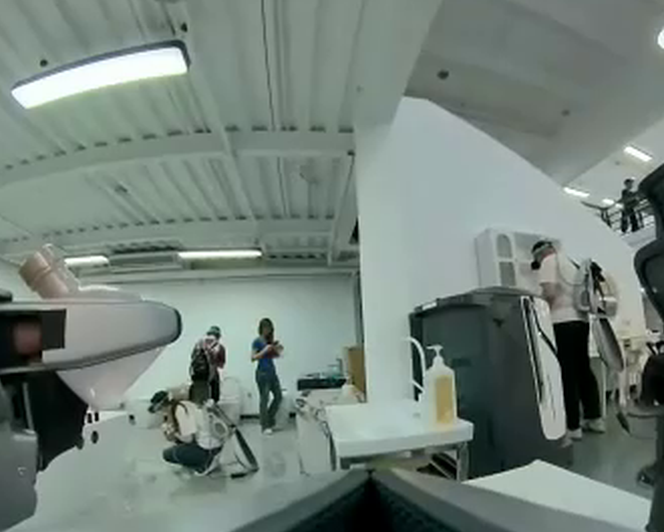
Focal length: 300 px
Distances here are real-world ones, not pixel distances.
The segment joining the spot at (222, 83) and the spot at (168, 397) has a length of 2.5 m.
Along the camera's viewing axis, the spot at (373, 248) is 1.9 m out.
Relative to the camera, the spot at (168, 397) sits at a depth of 2.4 m.
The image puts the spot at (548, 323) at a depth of 1.4 m.
